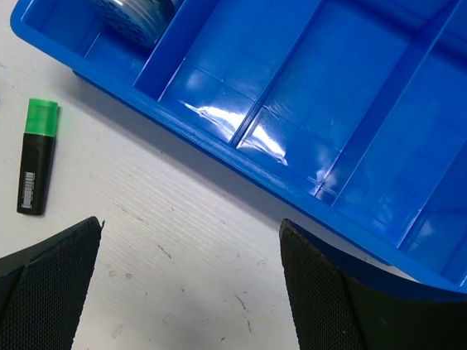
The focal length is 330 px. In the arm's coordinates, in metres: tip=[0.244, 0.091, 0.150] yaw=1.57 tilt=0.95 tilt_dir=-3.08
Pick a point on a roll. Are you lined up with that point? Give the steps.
Roll: pixel (132, 3)
Spot straight below the gripper: (208, 217)
Gap right in the picture ≈ -0.052 m
Gap up in the picture ≈ 0.156 m
Picture right, in the arm's axes = (cos(yaw), sin(yaw)) = (cos(1.57), sin(1.57)) = (0.001, 1.000)
Picture up, in the arm's axes = (-sin(yaw), cos(yaw)) = (-1.000, 0.001)
Move = gap right × picture right + gap up × picture up = -0.052 × (0.001, 1.000) + 0.156 × (-1.000, 0.001) = (-0.156, -0.052) m
Goal = tip + move = (0.244, 0.091) + (-0.156, -0.052) = (0.088, 0.039) m
Length of the move = √((-0.156)² + (-0.052)²) = 0.164 m
Lined up (within 0.02 m)? 0.164 ≥ 0.02, so no
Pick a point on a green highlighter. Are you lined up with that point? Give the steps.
Green highlighter: pixel (36, 155)
Spot straight below the gripper: (208, 217)
Gap right in the picture ≈ -0.153 m
Gap up in the picture ≈ 0.053 m
Picture right, in the arm's axes = (cos(yaw), sin(yaw)) = (cos(1.57), sin(1.57)) = (0.001, 1.000)
Picture up, in the arm's axes = (-sin(yaw), cos(yaw)) = (-1.000, 0.001)
Move = gap right × picture right + gap up × picture up = -0.153 × (0.001, 1.000) + 0.053 × (-1.000, 0.001) = (-0.053, -0.153) m
Goal = tip + move = (0.244, 0.091) + (-0.053, -0.153) = (0.191, -0.062) m
Length of the move = √((-0.053)² + (-0.153)²) = 0.162 m
Lined up (within 0.02 m)? 0.162 ≥ 0.02, so no
